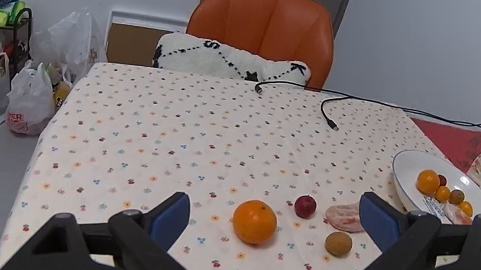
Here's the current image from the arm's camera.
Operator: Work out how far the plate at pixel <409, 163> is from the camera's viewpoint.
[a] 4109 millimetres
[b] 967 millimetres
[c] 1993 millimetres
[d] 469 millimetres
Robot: d
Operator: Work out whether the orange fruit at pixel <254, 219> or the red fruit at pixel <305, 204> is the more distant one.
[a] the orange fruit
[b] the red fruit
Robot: b
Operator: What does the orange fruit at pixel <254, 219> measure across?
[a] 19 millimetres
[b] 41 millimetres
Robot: b
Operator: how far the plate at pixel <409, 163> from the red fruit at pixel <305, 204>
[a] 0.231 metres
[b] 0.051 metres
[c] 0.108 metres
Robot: a
